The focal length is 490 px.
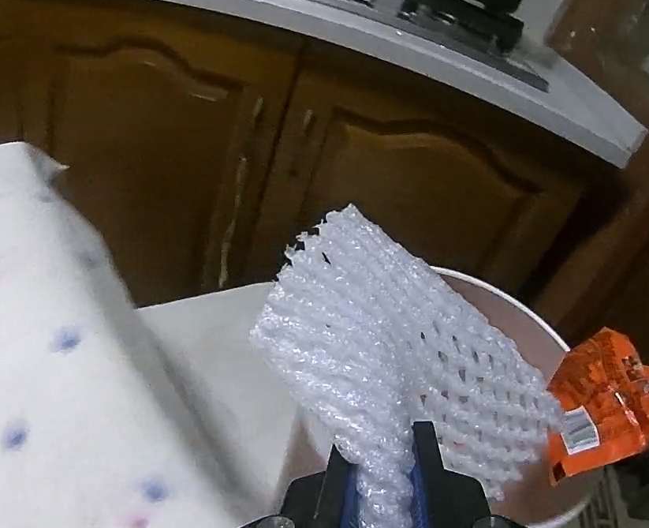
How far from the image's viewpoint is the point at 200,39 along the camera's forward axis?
602mm

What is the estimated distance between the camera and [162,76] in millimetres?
639

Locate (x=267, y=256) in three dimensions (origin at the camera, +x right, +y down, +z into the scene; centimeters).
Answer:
(-9.5, -1.3, 80.8)

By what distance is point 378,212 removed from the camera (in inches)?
28.85

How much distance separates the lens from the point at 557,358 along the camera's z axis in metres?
0.32

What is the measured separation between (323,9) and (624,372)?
592 millimetres

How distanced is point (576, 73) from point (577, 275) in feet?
1.33

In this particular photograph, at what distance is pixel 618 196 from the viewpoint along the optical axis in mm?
635

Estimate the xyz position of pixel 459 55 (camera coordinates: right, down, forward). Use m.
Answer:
(0.180, -0.296, 0.621)

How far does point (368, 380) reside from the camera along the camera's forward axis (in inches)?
3.96

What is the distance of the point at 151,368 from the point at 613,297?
62.3 cm

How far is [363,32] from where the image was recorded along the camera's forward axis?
559 mm

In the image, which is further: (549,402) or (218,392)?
(218,392)

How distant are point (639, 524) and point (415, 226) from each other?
107.1cm

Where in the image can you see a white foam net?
[396,349]

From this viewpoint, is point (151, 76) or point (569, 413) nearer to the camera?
point (569, 413)

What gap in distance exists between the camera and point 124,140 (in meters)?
0.71

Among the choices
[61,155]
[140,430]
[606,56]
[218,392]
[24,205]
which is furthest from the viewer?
[606,56]
